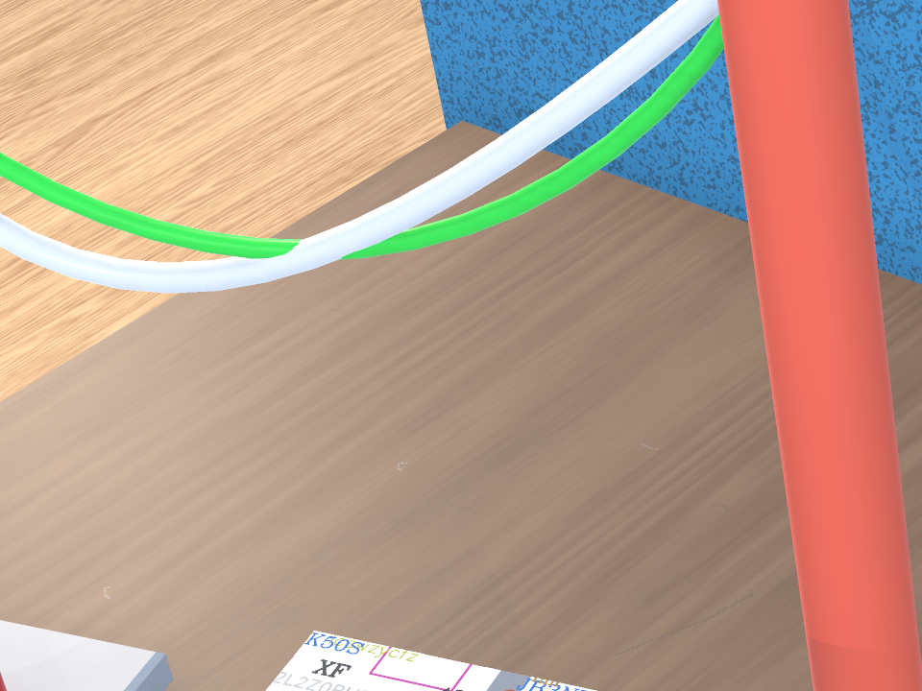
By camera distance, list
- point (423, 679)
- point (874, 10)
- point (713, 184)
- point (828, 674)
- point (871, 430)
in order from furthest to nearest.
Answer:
point (713, 184) > point (874, 10) > point (828, 674) > point (871, 430) > point (423, 679)

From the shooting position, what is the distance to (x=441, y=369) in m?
1.01

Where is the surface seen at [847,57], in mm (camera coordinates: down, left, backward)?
(-61, -82, -579)

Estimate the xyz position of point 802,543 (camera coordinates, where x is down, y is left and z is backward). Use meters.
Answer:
(0.047, -0.082, -0.649)

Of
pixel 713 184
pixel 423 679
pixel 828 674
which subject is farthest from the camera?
pixel 713 184

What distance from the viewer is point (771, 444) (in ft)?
3.07

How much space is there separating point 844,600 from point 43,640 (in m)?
0.33

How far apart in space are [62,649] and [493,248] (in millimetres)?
277

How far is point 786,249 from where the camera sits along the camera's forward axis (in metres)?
0.60

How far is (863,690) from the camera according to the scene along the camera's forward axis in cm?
66.5

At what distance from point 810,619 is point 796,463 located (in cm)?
4.9

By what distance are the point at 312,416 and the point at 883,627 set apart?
0.38 meters

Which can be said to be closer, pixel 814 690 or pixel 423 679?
pixel 423 679

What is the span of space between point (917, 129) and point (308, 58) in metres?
2.31

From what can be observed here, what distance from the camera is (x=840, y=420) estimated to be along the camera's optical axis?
24.47 inches

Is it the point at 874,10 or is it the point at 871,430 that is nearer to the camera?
the point at 871,430

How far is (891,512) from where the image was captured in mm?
641

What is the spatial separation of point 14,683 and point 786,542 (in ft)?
0.83

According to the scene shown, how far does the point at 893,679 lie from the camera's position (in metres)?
0.67

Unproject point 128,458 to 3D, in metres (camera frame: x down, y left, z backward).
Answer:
(0.042, 0.122, -1.000)

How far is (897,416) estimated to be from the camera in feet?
3.08

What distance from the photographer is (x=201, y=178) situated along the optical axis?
3.02 meters

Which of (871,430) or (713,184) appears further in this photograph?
(713,184)
